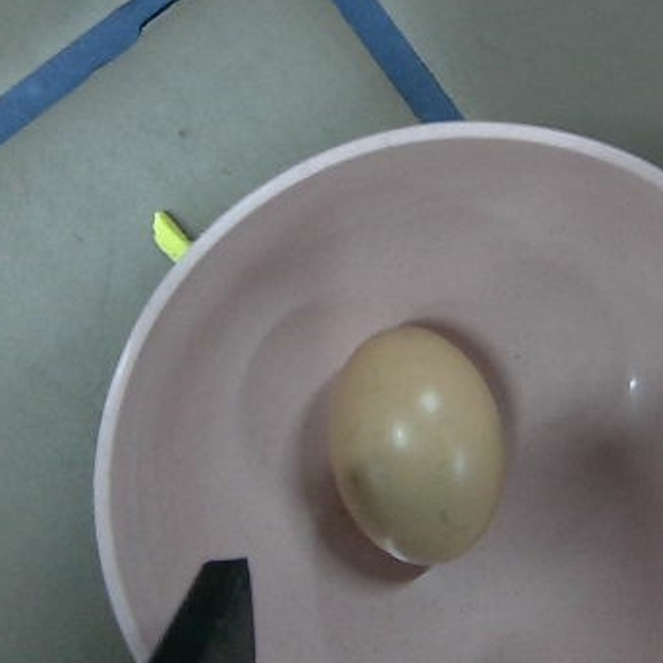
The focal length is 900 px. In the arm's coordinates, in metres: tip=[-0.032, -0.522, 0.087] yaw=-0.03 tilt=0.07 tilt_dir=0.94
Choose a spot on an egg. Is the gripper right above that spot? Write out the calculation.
Egg: at (416, 443)
Where the gripper would land: (495, 488)
Offset right in the picture ~ -0.018 m
Offset up in the picture ~ 0.011 m
Picture right, in the arm's axes = (cos(yaw), sin(yaw)) = (cos(-0.03), sin(-0.03)) = (1.000, -0.030)
Picture up, in the arm's axes = (-sin(yaw), cos(yaw)) = (0.030, 1.000)
Move = offset right * picture right + offset up * picture up = -0.018 * (1.000, -0.030) + 0.011 * (0.030, 1.000) = (-0.018, 0.012) m
Goal = tip + move = (-0.032, -0.522) + (-0.018, 0.012) = (-0.050, -0.510) m
Length of the move = sqrt((-0.018)**2 + 0.012**2) = 0.022 m
Lined up (within 0.02 m)? 0.022 >= 0.02, so no
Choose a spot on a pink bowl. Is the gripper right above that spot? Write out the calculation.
Pink bowl: at (652, 362)
Where the gripper would land: (495, 488)
Offset right in the picture ~ 0.040 m
Offset up in the picture ~ 0.027 m
Picture right, in the arm's axes = (cos(yaw), sin(yaw)) = (cos(-0.03), sin(-0.03)) = (1.000, -0.030)
Picture up, in the arm's axes = (-sin(yaw), cos(yaw)) = (0.030, 1.000)
Move = offset right * picture right + offset up * picture up = 0.040 * (1.000, -0.030) + 0.027 * (0.030, 1.000) = (0.041, 0.026) m
Goal = tip + move = (-0.032, -0.522) + (0.041, 0.026) = (0.009, -0.496) m
Length of the move = sqrt(0.041**2 + 0.026**2) = 0.049 m
Lined up (within 0.02 m)? 0.049 >= 0.02, so no
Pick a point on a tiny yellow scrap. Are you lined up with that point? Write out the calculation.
Tiny yellow scrap: at (167, 236)
Where the gripper would land: (495, 488)
Offset right in the picture ~ -0.085 m
Offset up in the picture ~ 0.060 m
Picture right, in the arm's axes = (cos(yaw), sin(yaw)) = (cos(-0.03), sin(-0.03)) = (1.000, -0.030)
Picture up, in the arm's axes = (-sin(yaw), cos(yaw)) = (0.030, 1.000)
Move = offset right * picture right + offset up * picture up = -0.085 * (1.000, -0.030) + 0.060 * (0.030, 1.000) = (-0.083, 0.063) m
Goal = tip + move = (-0.032, -0.522) + (-0.083, 0.063) = (-0.115, -0.459) m
Length of the move = sqrt((-0.083)**2 + 0.063**2) = 0.104 m
Lined up (within 0.02 m)? 0.104 >= 0.02, so no
